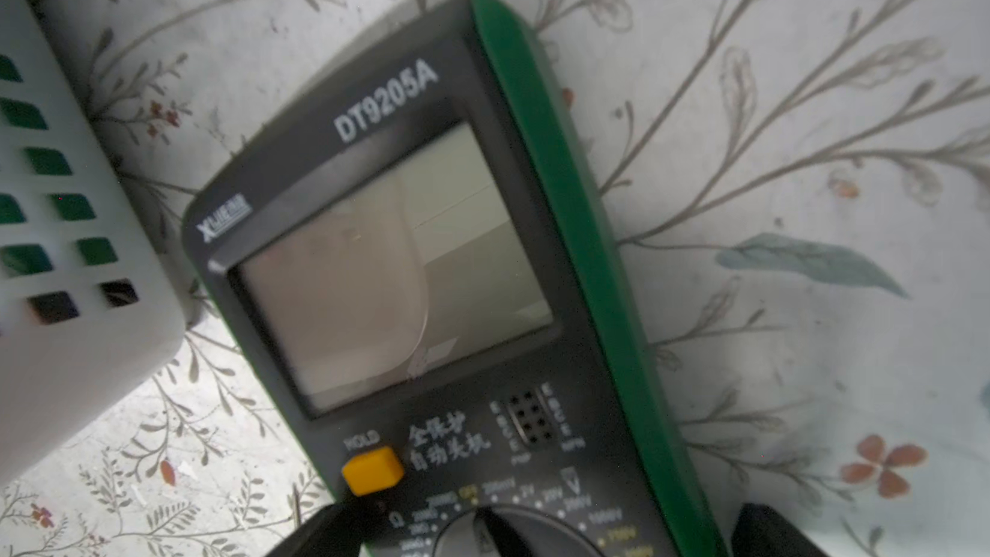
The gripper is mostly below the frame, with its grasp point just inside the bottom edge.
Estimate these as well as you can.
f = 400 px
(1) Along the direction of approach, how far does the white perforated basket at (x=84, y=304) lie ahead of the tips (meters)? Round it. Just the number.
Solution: 0.02
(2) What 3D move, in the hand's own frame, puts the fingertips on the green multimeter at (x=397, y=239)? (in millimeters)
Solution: left 32 / up 61 / forward 16
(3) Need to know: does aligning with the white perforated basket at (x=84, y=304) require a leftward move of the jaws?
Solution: yes
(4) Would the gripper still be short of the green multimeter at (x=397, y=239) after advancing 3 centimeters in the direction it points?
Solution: no
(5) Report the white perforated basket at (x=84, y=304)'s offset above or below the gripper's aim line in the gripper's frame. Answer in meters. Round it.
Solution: up 0.04
